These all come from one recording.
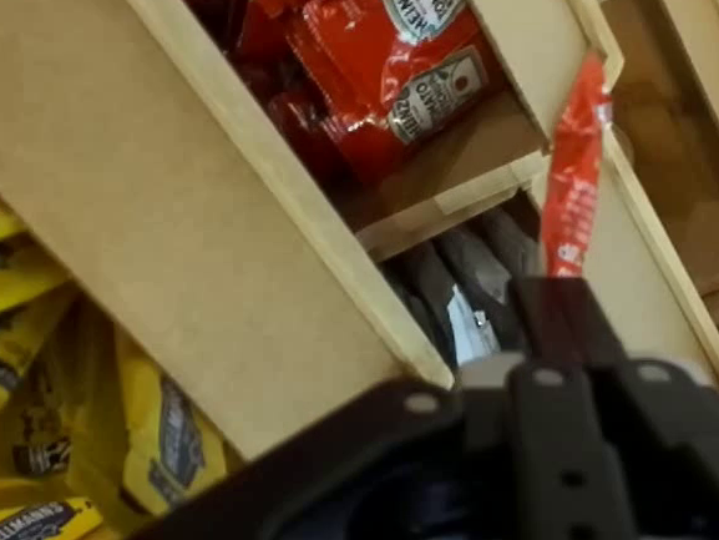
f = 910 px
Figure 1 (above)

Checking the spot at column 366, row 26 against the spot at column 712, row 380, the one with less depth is the spot at column 366, row 26.
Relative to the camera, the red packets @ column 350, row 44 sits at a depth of 24.5 centimeters.
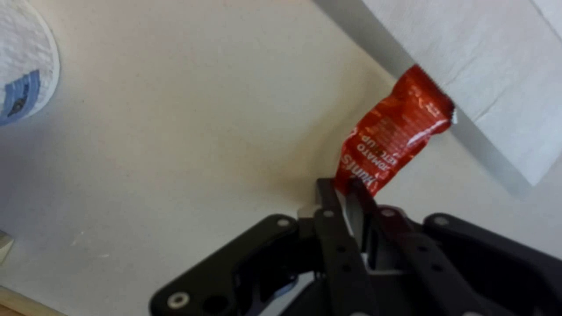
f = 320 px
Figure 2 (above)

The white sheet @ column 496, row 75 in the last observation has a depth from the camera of 16.0 centimeters.
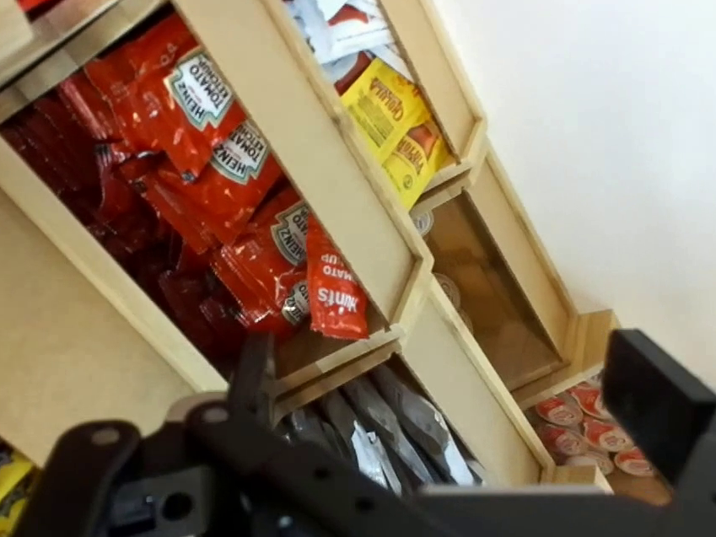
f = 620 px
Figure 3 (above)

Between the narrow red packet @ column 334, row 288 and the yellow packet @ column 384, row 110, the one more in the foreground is the narrow red packet.
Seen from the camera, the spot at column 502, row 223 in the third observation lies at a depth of 39.1 centimeters.
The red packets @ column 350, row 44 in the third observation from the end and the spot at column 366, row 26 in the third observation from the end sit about 0.6 centimeters from each other.
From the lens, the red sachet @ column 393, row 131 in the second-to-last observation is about 14.7 centimeters away.
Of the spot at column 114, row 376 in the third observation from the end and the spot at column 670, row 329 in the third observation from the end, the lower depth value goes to the spot at column 114, row 376 in the third observation from the end.
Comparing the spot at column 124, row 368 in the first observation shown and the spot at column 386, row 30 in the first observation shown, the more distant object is the spot at column 386, row 30 in the first observation shown.
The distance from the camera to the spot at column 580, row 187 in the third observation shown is 38.7 centimeters.
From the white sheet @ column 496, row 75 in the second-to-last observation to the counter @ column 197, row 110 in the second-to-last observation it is 14.8 centimeters.
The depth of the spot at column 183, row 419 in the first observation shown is 17.1 centimeters.
